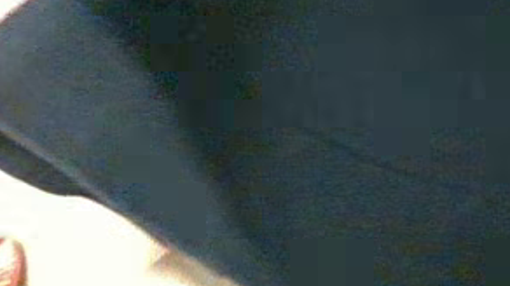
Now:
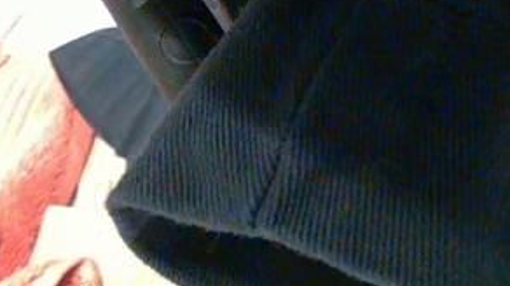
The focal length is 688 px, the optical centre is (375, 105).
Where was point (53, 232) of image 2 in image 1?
out of view
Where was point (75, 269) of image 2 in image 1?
out of view
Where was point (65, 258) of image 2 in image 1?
out of view
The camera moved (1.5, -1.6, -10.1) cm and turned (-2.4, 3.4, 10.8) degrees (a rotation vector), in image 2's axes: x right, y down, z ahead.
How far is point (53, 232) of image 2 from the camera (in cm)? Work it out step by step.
In image 1: out of view, so can't triangulate
Depth ~ 31.1 cm
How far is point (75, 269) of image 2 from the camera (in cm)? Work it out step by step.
In image 1: out of view, so can't triangulate
Depth ~ 29.2 cm
